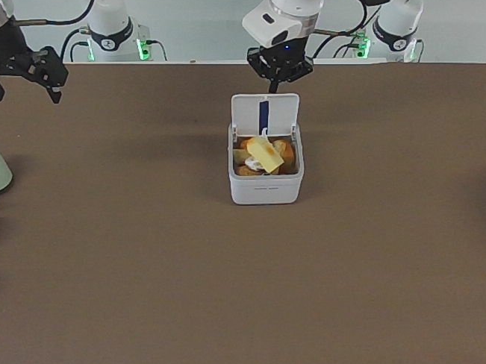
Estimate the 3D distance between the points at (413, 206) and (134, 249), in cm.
59.6
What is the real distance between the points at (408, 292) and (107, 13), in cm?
99.2
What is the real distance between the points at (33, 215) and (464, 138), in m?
1.00
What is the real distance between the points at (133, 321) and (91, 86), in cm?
62.4
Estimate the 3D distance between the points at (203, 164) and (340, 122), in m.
0.36
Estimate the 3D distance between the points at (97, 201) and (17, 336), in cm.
29.3
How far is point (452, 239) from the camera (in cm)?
95.0
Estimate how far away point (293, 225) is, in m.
0.97
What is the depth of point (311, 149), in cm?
108.8
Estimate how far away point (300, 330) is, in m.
0.84
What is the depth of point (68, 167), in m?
1.04
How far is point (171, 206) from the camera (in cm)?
98.9
